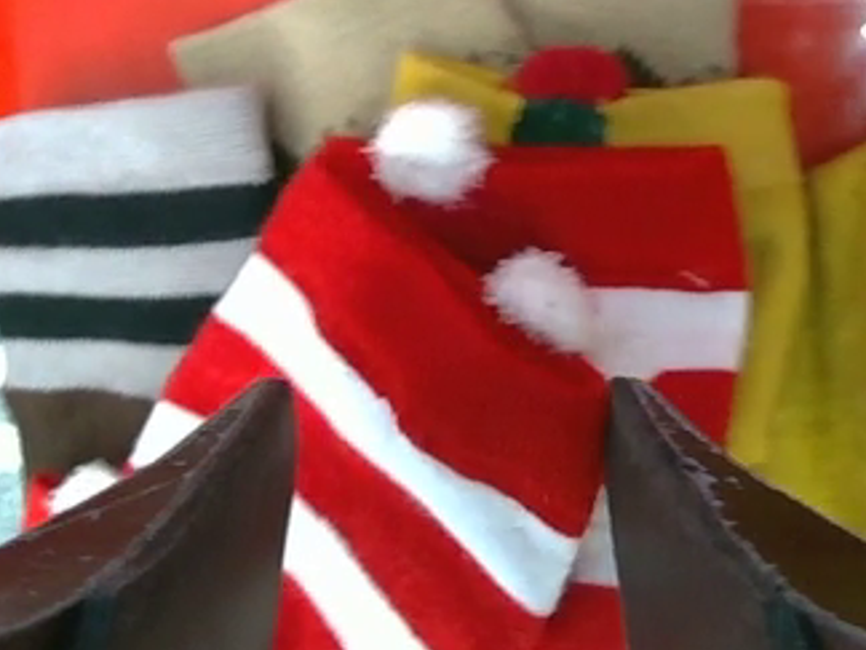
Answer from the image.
The approach-axis offset between the TCP and the red-and-white striped sock seen at (423, 381) is 9 mm.
Seen from the wrist camera, the red-and-white striped sock seen at (423, 381) is offset from the fingertips by 4 mm to the left.
